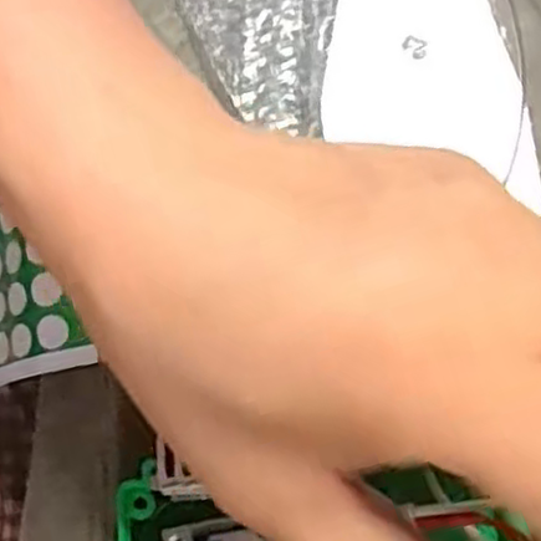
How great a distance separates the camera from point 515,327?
12.8 cm

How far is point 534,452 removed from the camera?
0.122 meters

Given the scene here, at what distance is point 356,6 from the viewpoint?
0.239m

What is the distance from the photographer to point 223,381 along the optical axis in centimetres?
13.5

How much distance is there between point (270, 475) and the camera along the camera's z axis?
0.468 ft

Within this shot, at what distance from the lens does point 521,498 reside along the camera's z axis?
123 mm

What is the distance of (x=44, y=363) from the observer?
248 millimetres

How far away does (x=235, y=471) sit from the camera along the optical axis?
0.145 metres

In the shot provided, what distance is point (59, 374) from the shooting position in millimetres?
248

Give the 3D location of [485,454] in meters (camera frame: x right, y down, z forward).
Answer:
(0.031, 0.027, 0.123)
